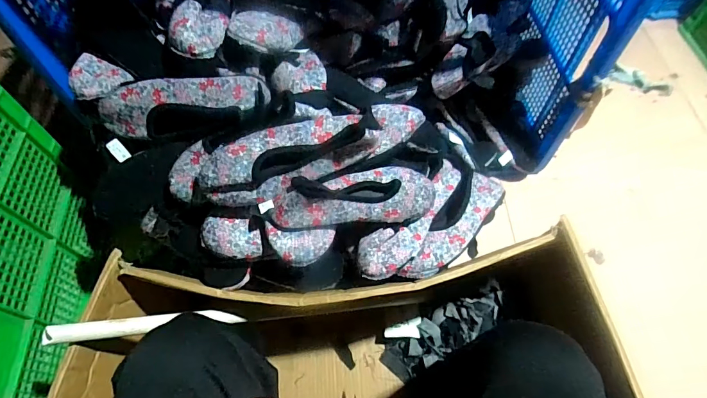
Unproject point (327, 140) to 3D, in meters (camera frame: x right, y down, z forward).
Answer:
(-0.036, -0.082, 0.555)

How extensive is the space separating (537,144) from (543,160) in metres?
0.049

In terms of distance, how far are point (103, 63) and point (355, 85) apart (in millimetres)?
433

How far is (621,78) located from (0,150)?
1.590 metres

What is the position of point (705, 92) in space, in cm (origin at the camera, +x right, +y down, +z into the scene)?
(109.9, -33.4, 123.3)

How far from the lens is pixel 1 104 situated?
0.691 meters

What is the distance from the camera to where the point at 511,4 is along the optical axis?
95.0cm

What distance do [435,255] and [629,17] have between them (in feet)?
1.759

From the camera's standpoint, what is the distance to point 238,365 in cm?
41.2

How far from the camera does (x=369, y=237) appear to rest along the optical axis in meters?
0.618

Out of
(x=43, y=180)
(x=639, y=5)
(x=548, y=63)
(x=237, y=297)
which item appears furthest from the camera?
(x=548, y=63)

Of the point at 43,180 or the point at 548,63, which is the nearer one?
the point at 43,180

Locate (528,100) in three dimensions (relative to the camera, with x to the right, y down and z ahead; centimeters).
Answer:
(45.2, -25.4, 102.0)

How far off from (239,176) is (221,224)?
0.094m

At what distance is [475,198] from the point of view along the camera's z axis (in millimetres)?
677

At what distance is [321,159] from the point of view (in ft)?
1.831

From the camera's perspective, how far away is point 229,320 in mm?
606

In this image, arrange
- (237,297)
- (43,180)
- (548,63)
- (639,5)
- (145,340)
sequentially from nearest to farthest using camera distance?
(145,340)
(237,297)
(639,5)
(43,180)
(548,63)

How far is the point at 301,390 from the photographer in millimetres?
770

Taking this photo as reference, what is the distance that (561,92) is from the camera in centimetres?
89.9

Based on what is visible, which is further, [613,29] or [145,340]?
[613,29]

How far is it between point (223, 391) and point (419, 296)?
0.510 meters

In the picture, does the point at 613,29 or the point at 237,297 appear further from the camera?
the point at 613,29
